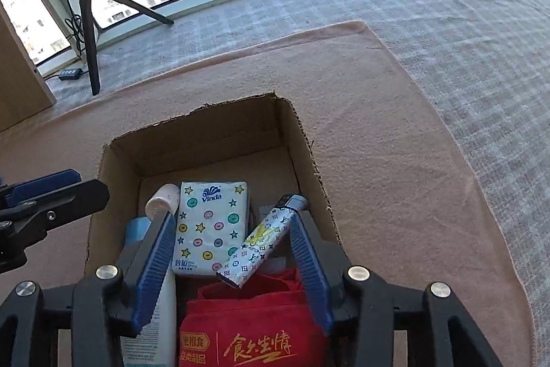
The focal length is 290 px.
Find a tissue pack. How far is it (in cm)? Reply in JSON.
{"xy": [210, 228], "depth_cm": 20.4}
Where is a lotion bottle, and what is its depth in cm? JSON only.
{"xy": [151, 342], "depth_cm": 15.9}
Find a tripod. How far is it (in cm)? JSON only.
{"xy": [91, 30], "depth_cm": 39.2}
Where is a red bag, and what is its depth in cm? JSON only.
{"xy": [254, 347], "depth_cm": 13.2}
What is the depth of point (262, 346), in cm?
13.1
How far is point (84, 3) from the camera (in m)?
0.369
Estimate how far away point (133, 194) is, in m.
0.269
